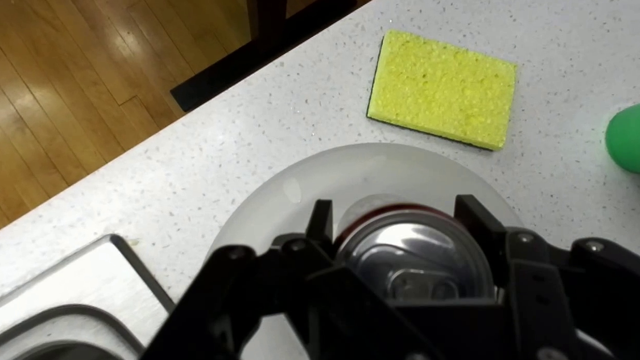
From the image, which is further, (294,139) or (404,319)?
(294,139)

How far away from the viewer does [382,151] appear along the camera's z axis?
0.770 feet

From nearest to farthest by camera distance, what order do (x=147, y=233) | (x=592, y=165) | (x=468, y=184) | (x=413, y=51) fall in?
1. (x=468, y=184)
2. (x=147, y=233)
3. (x=413, y=51)
4. (x=592, y=165)

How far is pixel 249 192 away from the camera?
284 millimetres

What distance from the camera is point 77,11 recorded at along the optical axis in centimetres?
109.1

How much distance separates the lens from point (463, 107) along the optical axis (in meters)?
0.299

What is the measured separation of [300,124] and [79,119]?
103.3 cm

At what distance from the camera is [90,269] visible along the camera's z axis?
25.5 cm

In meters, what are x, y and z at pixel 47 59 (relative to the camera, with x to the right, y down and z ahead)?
(-0.763, -0.339, 1.072)

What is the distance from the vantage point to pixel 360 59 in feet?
1.010

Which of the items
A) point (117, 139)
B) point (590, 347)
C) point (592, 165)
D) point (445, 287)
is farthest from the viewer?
point (117, 139)

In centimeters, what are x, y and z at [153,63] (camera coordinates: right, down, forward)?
(-48.7, -34.0, 111.4)

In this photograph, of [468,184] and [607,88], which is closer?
[468,184]

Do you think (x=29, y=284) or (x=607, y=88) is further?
(x=607, y=88)

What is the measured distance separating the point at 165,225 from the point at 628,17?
1.440 feet

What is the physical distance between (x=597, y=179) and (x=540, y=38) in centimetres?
13.3

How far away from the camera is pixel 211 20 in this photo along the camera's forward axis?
1144 millimetres

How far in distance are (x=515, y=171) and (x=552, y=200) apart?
0.134ft

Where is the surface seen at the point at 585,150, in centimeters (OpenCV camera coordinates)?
(23.1, -2.5, 32.9)

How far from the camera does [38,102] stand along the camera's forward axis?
3.489 feet

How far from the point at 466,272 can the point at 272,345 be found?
18.5 centimetres

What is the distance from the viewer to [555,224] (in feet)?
1.048

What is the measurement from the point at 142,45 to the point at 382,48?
40.68 inches
